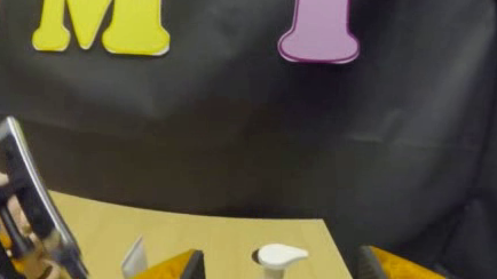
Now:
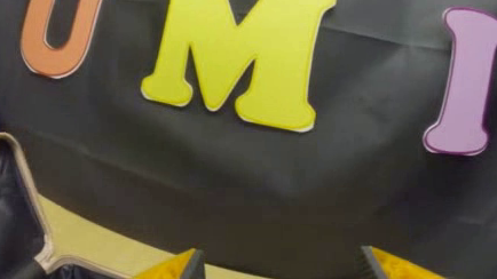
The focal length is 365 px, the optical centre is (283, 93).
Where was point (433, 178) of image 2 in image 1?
[306, 92]
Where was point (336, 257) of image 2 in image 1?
[220, 182]
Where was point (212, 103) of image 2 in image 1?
[84, 42]
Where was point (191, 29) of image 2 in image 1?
out of view
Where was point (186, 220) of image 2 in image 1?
[77, 158]
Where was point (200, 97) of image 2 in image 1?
[76, 39]
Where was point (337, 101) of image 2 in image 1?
[192, 22]
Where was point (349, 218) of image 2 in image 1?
[218, 138]
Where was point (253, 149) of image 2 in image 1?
[121, 78]
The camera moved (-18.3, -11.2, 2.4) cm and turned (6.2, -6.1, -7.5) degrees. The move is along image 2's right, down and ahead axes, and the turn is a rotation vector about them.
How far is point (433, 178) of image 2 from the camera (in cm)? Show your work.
In image 1: (306, 92)
Lens distortion: too large to triangulate
Depth by eye ≈ 65.1 cm
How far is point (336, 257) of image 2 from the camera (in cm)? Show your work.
In image 1: (220, 182)
Lens distortion: too large to triangulate
Depth by eye ≈ 65.9 cm
